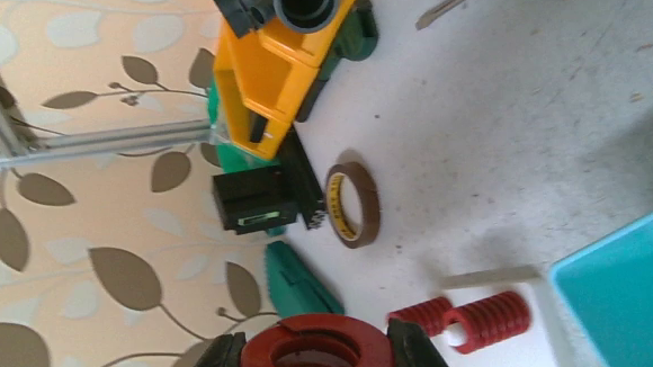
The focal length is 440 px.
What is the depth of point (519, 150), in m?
0.292
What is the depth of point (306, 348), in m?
0.093
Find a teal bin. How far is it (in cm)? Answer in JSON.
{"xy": [613, 283], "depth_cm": 20.7}
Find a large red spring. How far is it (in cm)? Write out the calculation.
Position in the image: (497, 318)
Endpoints: (480, 300), (496, 342)
Span in the image = sqrt((496 - 480)^2 + (342 - 300)^2) = 45 px
True span: about 2.8 cm
Depth = focal length * true span / span in the image = 440 * 2.8 / 45 = 27.4 cm
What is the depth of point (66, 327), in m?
0.709
